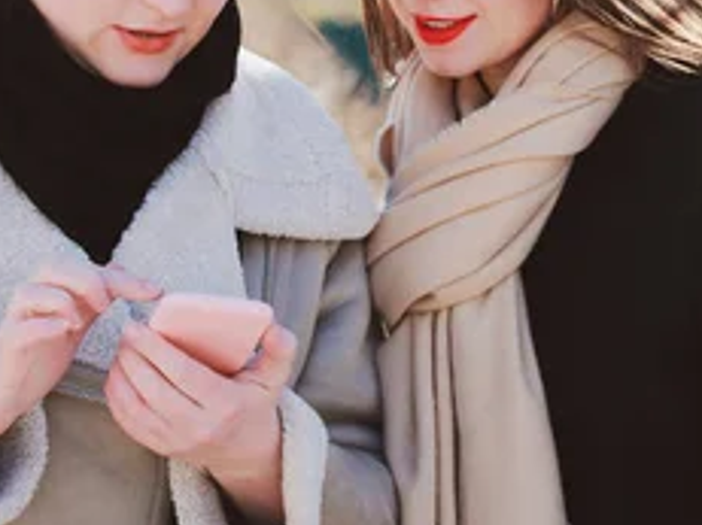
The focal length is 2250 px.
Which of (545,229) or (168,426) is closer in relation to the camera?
(168,426)

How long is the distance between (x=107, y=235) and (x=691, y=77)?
0.64 meters

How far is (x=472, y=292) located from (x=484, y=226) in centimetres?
7

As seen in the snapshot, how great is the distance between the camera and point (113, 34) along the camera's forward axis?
2.10 meters

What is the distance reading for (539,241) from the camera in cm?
239

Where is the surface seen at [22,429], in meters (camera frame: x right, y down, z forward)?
(-0.30, 0.15, 2.08)

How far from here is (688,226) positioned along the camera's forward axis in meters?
2.26

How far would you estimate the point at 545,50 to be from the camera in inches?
93.5

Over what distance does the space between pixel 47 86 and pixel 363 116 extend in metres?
3.11

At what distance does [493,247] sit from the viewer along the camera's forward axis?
233 centimetres

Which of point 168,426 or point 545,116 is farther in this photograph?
point 545,116

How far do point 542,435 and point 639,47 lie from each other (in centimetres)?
42

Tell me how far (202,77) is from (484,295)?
39 cm

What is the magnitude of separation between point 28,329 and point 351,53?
9136 mm

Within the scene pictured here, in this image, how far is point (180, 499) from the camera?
2.13 m

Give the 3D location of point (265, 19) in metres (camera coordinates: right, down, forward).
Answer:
(-0.19, -0.53, 4.93)

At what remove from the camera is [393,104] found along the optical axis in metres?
2.61

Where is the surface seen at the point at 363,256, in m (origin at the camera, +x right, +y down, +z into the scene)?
(0.01, -0.01, 2.41)

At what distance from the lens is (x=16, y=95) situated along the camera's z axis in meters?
2.12

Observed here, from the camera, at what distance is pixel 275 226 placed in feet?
7.29

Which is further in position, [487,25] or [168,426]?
[487,25]
